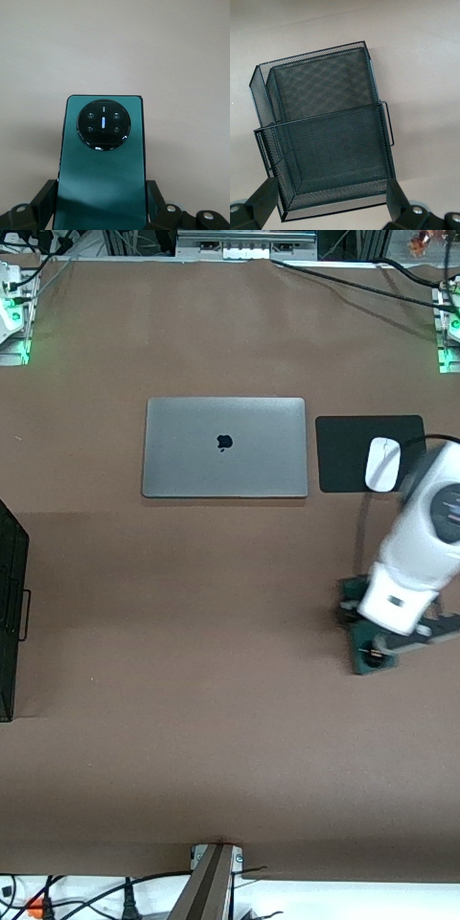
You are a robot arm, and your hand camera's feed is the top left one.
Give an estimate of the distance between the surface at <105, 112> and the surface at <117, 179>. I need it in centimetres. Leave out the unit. 5
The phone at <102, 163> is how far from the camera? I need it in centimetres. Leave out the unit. 15
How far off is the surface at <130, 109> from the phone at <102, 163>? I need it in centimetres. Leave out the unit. 5
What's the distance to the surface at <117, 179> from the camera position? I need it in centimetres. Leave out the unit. 14
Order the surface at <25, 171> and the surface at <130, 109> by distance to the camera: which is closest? surface at <130, 109>
